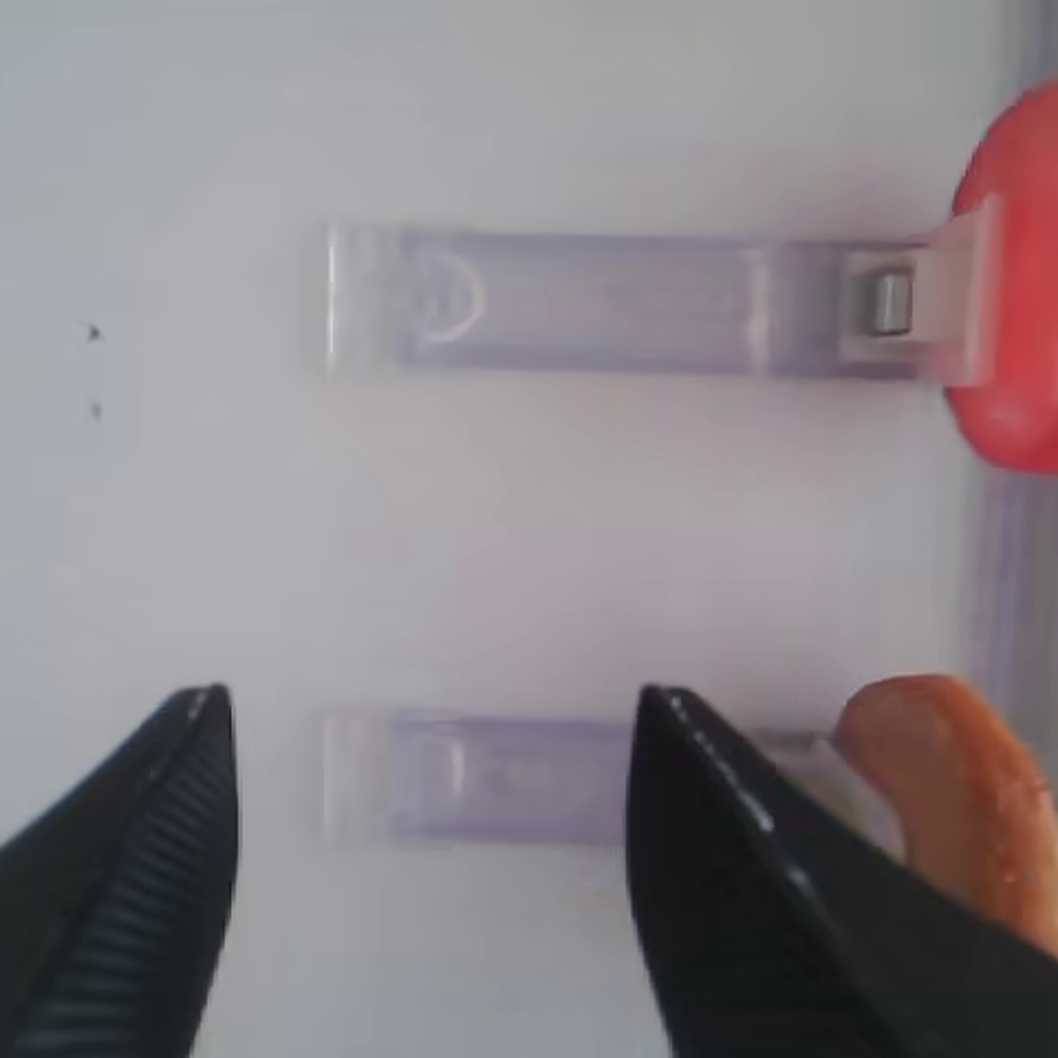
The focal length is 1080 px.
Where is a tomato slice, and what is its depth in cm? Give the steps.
Pixel: (1052, 406)
Edge pixels: (1038, 89), (1038, 470)
Apparent span = 470 - 89 = 381 px
Actual span ≈ 7.5 cm
Depth = focal length · actual span / apparent span = 1080 · 7.5 / 381 = 21.3 cm
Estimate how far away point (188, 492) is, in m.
0.28
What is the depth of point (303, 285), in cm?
27.9
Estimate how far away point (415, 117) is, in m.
0.27
